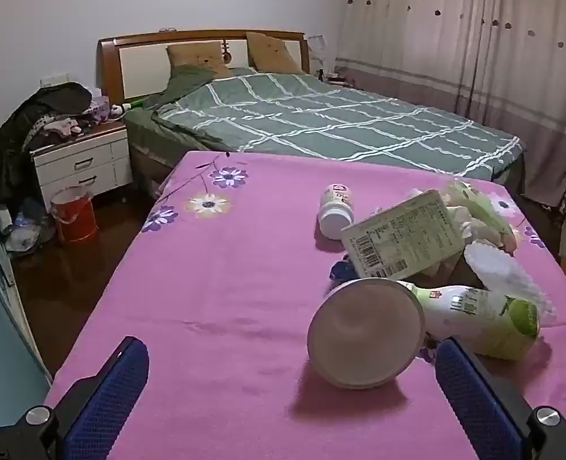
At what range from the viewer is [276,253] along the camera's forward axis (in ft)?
1.395

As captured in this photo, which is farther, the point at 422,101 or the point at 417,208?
the point at 422,101

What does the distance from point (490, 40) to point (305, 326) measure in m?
3.241

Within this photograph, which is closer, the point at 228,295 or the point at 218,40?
the point at 228,295

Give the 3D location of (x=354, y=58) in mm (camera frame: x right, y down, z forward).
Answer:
(740, -1815, 3344)

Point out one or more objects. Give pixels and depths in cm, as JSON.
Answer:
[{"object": "white nightstand", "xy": [84, 163], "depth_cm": 172.4}, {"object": "bed", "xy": [325, 120], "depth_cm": 174.2}, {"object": "green-and-white bottle", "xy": [485, 318], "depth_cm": 27.3}, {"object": "tipped paper bowl", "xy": [362, 332], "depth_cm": 26.0}, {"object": "pink tablecloth", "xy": [204, 303], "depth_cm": 34.4}]

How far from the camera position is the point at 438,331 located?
0.294 m

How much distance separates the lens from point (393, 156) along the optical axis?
131.0 cm

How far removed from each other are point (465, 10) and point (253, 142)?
262.3cm

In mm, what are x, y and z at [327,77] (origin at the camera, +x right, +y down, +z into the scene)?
(453, -1581, 3390)

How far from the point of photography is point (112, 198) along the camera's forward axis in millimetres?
1997

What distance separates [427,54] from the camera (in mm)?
2826

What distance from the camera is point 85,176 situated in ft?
5.762

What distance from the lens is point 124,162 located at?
75.59 inches

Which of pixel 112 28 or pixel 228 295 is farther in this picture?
pixel 112 28

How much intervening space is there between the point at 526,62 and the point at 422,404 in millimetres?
3187

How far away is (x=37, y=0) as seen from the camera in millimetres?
1377

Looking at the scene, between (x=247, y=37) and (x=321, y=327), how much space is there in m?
2.820
